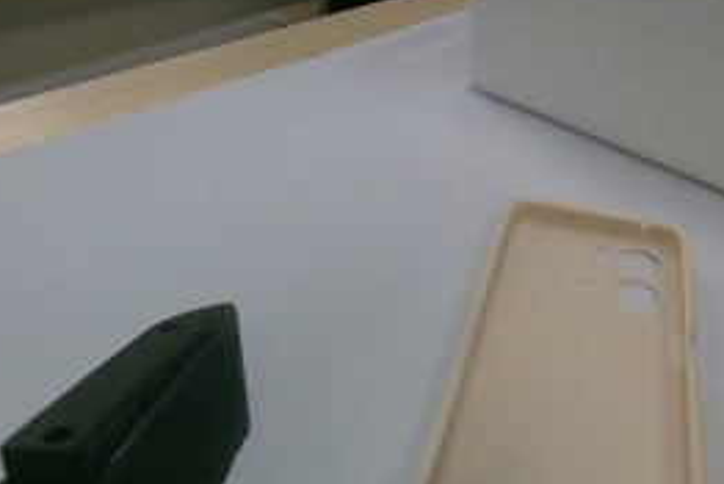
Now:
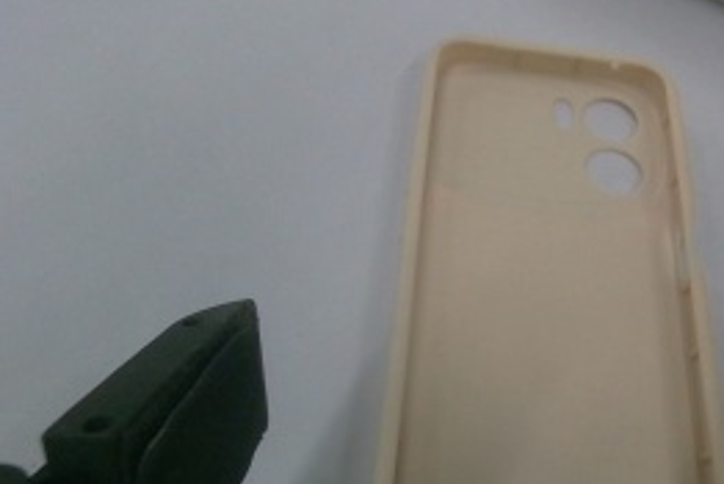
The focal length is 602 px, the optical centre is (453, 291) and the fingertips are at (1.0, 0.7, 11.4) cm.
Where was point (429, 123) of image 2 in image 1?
[498, 250]
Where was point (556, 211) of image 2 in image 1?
[588, 316]
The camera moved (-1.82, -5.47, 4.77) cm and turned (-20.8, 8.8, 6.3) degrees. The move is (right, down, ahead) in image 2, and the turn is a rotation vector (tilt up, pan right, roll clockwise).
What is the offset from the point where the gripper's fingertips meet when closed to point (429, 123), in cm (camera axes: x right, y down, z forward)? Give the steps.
In image 1: (498, 250)
Lens distortion: small
With the camera's turn undone = (498, 250) rotated by (20.8, -8.8, -6.3) degrees = (386, 14)
Parallax in y = 14 - 123 = -109 px
Pixels from centre = 14 - 291 = -277 px
Depth = (focal length * move down - pixels from centre * move ahead) / parallax = (602 * (-5.47) - (-277) * 4.77) / (-109) = (-3292.94 - (-1321.29)) / (-109) = -1971.65 / (-109) = 18.1 cm
Right of the camera = (x - centre x) * depth / focal length = (429 - 453) * 18.1 / 602 = -0.7 cm
Down from the camera = (y - centre y) * depth / focal length = (123 - 291) * 18.1 / 602 = -5.1 cm
From the fingertips = (right, down, depth) - fingertips = (-0.7, -5.1, 18.1) - (1.0, 0.7, 11.4) = (-1.7, -5.8, 6.7) cm
Between the fingers? no
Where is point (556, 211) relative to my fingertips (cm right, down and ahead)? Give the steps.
In image 1: (588, 316)
Lens distortion: small
With the camera's turn undone = (588, 316) rotated by (20.8, -8.8, -6.3) degrees = (487, 82)
Parallax in y = 82 - 211 = -129 px
Pixels from centre = 82 - 291 = -209 px
Depth = (focal length * move down - pixels from centre * move ahead) / parallax = (602 * (-5.47) - (-209) * 4.77) / (-129) = (-3292.94 - (-996.93)) / (-129) = -2296.01 / (-129) = 17.8 cm
Right of the camera = (x - centre x) * depth / focal length = (556 - 453) * 17.8 / 602 = 3.0 cm
Down from the camera = (y - centre y) * depth / focal length = (211 - 291) * 17.8 / 602 = -2.4 cm
From the fingertips = (right, down, depth) - fingertips = (3.0, -2.4, 17.8) - (1.0, 0.7, 11.4) = (2.0, -3.1, 6.4) cm
Between the fingers? no
